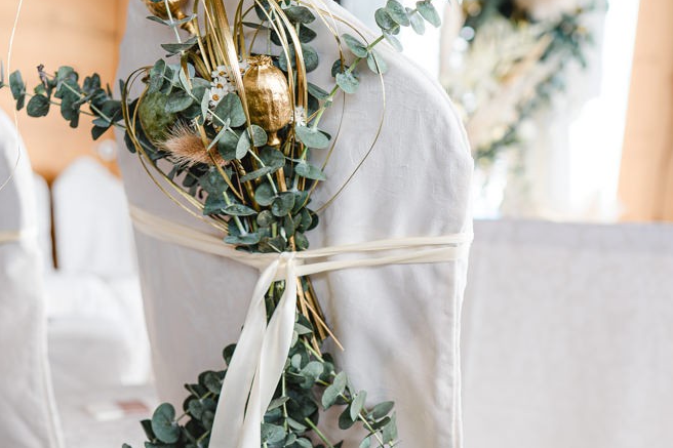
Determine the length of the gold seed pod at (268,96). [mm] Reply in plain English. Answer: close to 64 millimeters
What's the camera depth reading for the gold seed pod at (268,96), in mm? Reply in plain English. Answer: 933 millimeters from the camera.
